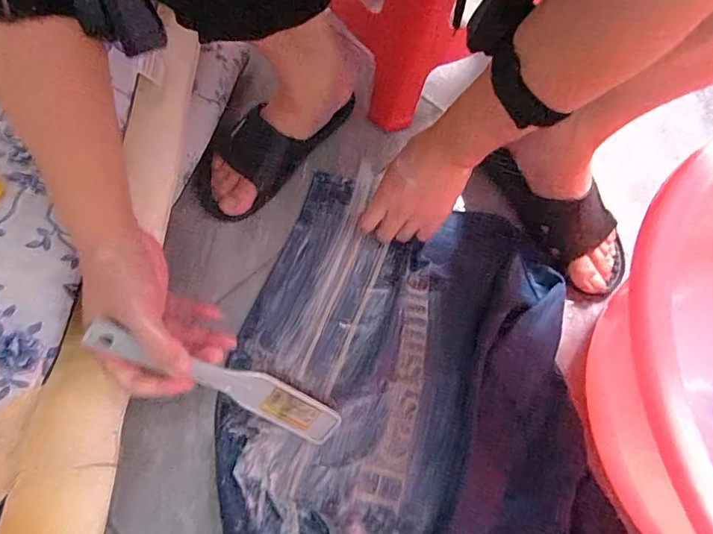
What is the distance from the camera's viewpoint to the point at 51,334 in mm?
325

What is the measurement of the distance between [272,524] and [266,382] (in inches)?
5.25

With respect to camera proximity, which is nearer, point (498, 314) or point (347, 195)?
point (498, 314)

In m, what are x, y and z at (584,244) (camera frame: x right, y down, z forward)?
(0.258, -0.026, 0.527)

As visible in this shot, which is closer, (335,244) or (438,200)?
(438,200)

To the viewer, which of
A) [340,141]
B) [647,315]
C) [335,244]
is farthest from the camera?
[340,141]

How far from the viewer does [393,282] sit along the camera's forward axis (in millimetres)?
510

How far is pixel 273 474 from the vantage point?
1.370 ft

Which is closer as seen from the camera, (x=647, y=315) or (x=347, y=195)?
(x=647, y=315)

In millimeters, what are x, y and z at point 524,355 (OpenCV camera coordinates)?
(175, 93, 483)

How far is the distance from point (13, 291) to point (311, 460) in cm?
29.1

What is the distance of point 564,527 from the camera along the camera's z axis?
41.8cm

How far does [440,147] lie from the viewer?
435 mm

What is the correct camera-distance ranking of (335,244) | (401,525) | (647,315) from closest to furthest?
1. (647,315)
2. (401,525)
3. (335,244)

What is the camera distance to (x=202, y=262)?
0.50 meters

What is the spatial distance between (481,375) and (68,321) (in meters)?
0.39

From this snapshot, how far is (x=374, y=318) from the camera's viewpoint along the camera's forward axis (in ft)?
1.61

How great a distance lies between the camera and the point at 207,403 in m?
0.43

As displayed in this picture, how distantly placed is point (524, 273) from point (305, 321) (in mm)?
251

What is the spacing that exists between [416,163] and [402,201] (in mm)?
42

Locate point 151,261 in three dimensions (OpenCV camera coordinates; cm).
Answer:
(-16.1, -0.4, 33.9)

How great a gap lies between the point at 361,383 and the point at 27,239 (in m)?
0.32

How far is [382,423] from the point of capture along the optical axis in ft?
1.47
